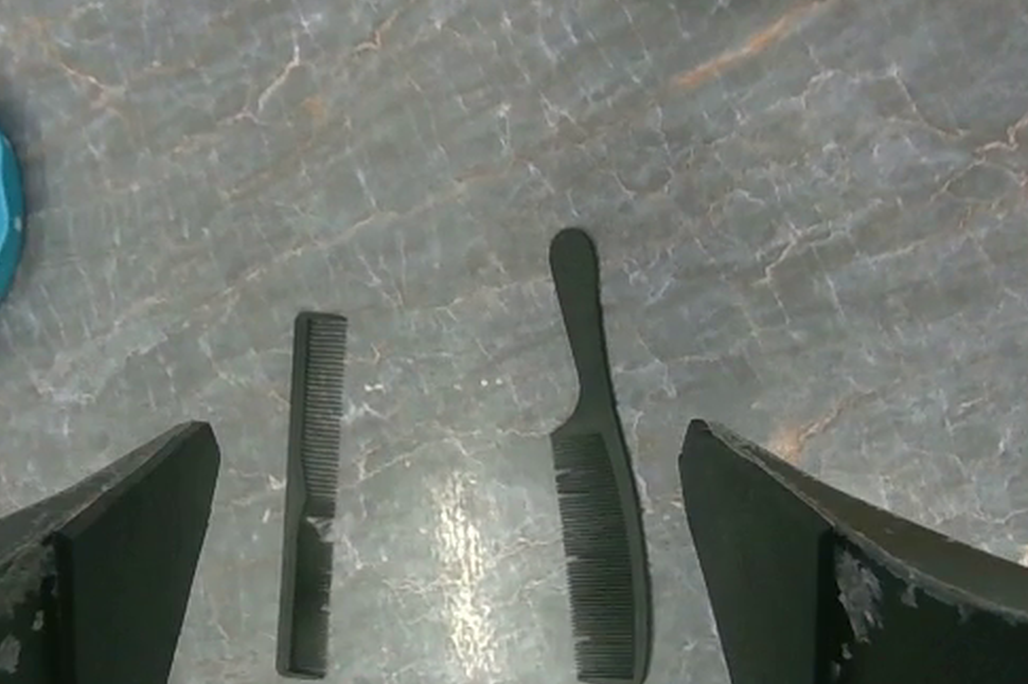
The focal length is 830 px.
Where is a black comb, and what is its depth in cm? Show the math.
Pixel: (596, 486)
Edges: (556, 464), (627, 456)
Size in pixels = √((627 − 556)² + (464 − 456)²) = 71 px
Actual size ≈ 3.3 cm
Distance from the camera = focal length × actual size ÷ size in pixels = 830 × 3.3 ÷ 71 = 38.6 cm
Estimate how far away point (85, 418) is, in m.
0.474
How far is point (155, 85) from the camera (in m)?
0.474
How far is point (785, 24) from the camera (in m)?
0.361
